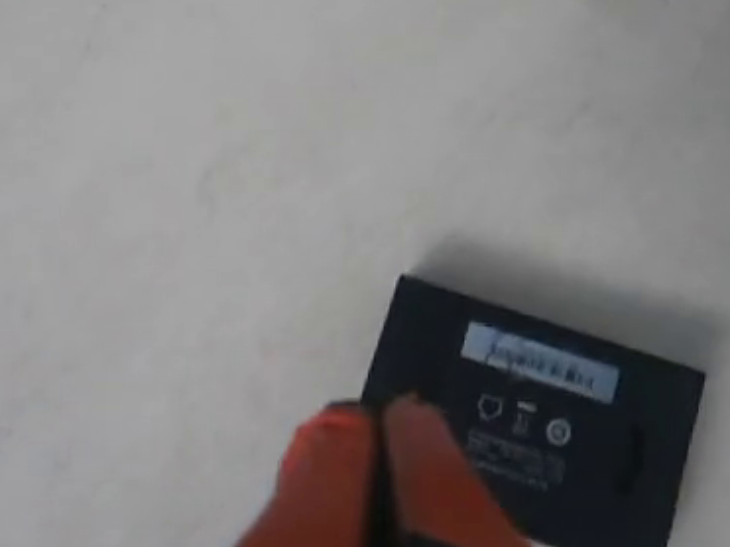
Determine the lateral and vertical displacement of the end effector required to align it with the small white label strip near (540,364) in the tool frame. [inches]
Right: 1.7 inches / down: 2.1 inches

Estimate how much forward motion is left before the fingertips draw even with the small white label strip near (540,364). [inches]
Roughly 4.8 inches

